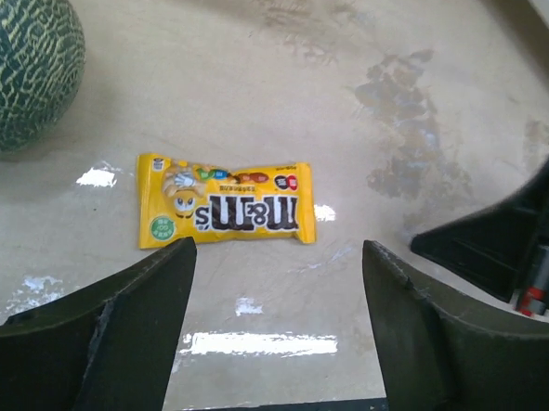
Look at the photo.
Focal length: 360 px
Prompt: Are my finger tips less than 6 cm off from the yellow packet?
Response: no

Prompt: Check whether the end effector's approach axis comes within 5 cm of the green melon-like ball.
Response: no

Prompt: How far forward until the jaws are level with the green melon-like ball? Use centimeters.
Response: 8 cm

